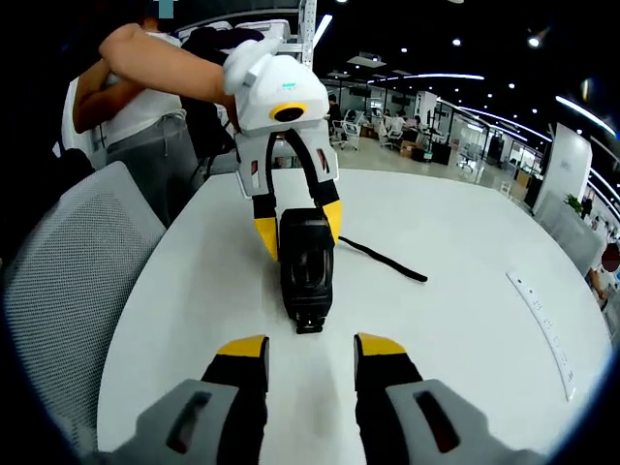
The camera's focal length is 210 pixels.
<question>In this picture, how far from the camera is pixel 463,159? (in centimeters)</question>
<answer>407.7 centimeters</answer>
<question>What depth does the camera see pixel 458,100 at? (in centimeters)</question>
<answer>371.9 centimeters</answer>
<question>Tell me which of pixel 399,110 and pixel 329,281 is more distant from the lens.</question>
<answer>pixel 399,110</answer>
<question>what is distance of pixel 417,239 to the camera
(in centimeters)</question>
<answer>29.9 centimeters</answer>
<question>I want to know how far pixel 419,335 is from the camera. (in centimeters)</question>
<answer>16.9 centimeters</answer>
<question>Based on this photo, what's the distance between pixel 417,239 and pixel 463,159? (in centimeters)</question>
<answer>578.2 centimeters</answer>
